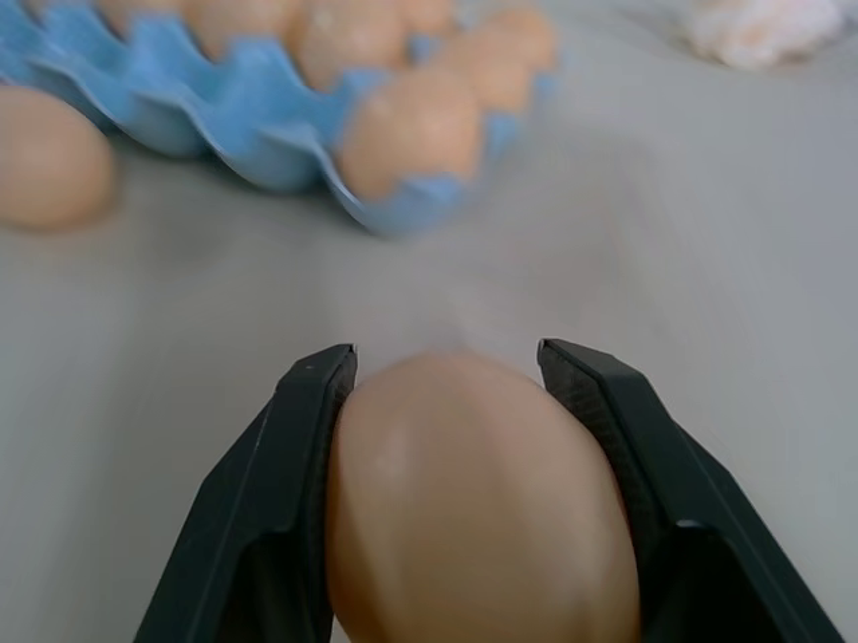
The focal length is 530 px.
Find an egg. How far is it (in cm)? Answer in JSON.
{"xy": [475, 525], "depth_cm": 6.0}
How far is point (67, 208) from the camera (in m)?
0.16
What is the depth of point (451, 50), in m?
0.20
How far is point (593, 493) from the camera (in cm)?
6.4
